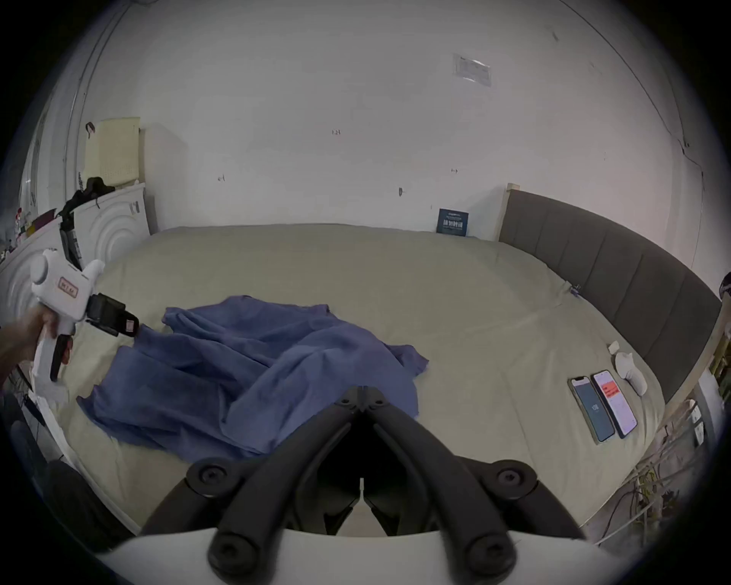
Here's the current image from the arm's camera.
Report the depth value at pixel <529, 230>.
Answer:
77.7 centimeters
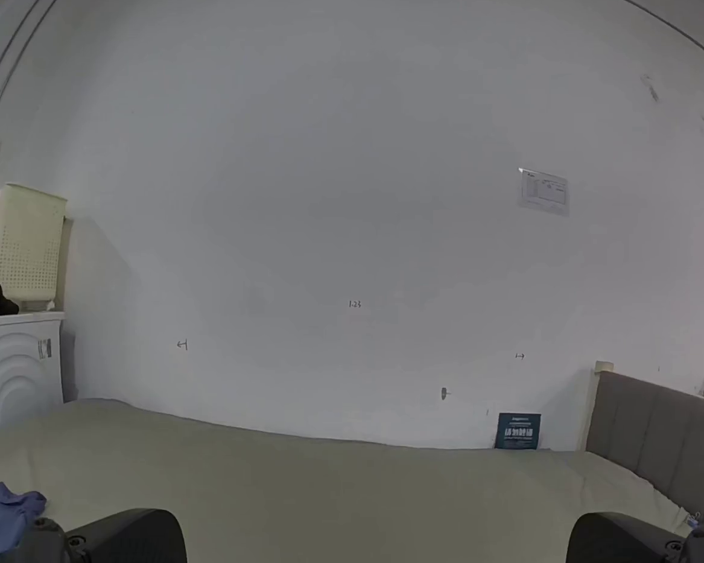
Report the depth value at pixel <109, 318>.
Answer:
123.1 centimeters
